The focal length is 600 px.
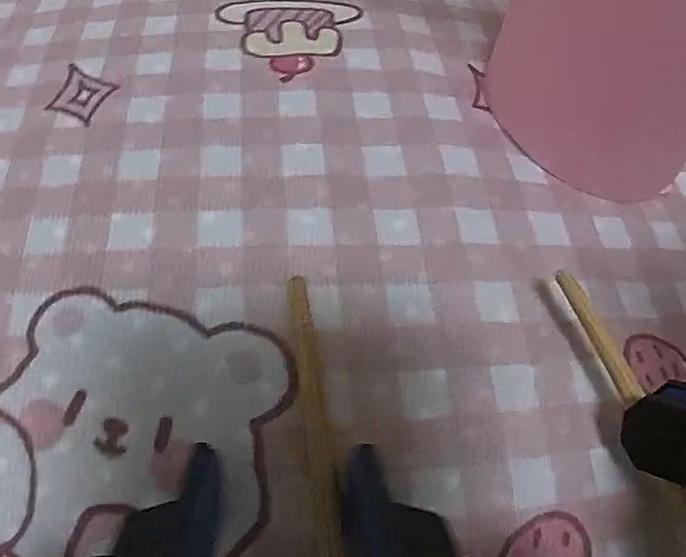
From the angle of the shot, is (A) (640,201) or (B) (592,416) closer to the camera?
(B) (592,416)

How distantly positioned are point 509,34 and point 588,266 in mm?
76

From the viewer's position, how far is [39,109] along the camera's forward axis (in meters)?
0.170

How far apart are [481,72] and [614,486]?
5.80 inches

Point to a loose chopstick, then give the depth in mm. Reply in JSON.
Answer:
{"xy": [310, 376], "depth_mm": 135}

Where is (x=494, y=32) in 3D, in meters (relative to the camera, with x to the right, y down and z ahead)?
(0.062, -0.098, 0.221)

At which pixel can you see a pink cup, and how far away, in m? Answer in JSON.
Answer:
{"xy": [639, 38], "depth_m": 0.133}

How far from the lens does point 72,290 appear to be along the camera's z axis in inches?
5.45

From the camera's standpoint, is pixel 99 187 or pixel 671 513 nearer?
pixel 671 513

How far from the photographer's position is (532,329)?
151mm

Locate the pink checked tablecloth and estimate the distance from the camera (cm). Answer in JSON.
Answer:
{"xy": [185, 154], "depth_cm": 16.6}

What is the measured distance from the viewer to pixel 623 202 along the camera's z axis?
0.181m

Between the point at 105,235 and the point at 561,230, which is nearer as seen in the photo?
the point at 105,235

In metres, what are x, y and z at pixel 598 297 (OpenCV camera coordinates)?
(0.073, 0.005, 0.159)

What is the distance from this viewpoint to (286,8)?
0.210m

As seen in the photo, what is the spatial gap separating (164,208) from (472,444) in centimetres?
9.9

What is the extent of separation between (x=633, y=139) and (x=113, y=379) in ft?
0.511

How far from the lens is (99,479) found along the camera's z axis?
0.379 ft

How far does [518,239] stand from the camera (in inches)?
6.52

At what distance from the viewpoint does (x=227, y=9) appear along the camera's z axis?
20.6 centimetres
